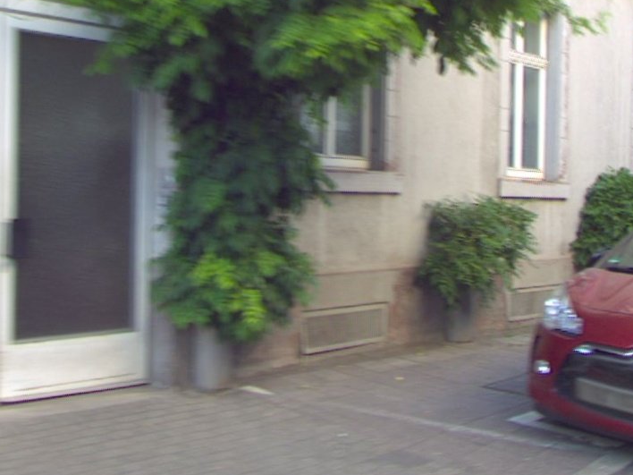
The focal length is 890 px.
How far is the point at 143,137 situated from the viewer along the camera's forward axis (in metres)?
6.38

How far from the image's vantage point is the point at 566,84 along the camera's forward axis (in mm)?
10552

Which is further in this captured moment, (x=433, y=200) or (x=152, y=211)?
(x=433, y=200)

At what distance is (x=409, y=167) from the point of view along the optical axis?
27.4 ft

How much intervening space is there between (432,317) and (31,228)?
169 inches

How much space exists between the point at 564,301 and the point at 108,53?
3.33 metres

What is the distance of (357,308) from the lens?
7831 millimetres

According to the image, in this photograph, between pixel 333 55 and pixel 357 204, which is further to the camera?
pixel 357 204

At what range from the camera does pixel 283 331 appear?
713 centimetres

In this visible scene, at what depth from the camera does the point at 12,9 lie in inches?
216

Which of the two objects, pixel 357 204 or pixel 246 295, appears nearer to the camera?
pixel 246 295

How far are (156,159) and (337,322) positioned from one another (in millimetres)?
2195

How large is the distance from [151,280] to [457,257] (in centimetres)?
311

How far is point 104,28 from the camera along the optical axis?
19.8ft

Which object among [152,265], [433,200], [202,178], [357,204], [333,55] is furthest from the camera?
[433,200]

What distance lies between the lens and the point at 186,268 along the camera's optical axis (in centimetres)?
625

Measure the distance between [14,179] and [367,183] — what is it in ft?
10.9

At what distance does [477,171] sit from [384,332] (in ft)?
6.76

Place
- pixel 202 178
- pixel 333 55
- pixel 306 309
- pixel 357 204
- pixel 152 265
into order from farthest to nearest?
1. pixel 357 204
2. pixel 306 309
3. pixel 152 265
4. pixel 202 178
5. pixel 333 55

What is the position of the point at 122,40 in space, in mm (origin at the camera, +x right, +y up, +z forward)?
(-1285, 1254, 5728)

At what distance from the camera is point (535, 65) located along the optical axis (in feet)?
35.3

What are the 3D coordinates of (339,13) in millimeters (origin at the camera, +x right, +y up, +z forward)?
(121, 1175, 4878)

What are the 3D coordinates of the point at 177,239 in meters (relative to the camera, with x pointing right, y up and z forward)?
(-0.99, -0.02, 6.22)
